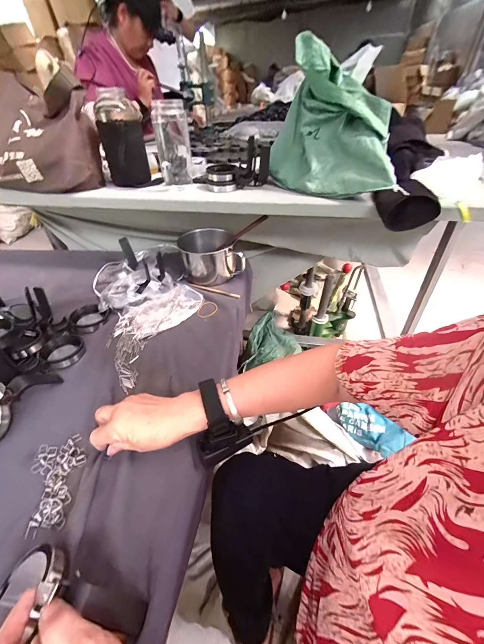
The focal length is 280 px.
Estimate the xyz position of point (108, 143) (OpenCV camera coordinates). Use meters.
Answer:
(-0.290, -0.388, 0.602)

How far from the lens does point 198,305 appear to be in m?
0.590

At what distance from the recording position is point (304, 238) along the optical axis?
2.246ft

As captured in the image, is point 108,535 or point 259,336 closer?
point 108,535

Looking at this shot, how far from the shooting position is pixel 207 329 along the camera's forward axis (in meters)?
0.553

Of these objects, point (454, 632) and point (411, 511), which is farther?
point (411, 511)

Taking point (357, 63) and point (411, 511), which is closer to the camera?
point (411, 511)

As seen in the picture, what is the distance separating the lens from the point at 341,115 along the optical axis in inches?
19.19

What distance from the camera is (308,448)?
71.5cm

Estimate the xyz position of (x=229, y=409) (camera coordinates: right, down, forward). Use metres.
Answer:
(-0.016, 0.109, 0.341)

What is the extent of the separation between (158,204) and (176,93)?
1.000 m

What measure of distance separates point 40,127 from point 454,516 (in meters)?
0.945

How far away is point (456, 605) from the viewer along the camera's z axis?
6.00 inches

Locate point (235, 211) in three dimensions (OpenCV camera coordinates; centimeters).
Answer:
(-1.4, -23.0, 57.5)

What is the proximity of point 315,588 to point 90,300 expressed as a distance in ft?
2.027

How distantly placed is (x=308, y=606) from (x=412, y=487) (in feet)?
0.667

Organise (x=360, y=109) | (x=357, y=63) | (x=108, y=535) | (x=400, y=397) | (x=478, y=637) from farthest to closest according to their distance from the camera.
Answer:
(x=357, y=63), (x=360, y=109), (x=108, y=535), (x=400, y=397), (x=478, y=637)

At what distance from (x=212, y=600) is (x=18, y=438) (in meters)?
0.495

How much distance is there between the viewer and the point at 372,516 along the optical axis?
23.3cm

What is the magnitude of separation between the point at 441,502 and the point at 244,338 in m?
0.810

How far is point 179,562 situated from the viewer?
0.965 feet

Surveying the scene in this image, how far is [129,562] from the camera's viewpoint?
27.8 centimetres

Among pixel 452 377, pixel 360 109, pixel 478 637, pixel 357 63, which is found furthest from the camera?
pixel 357 63
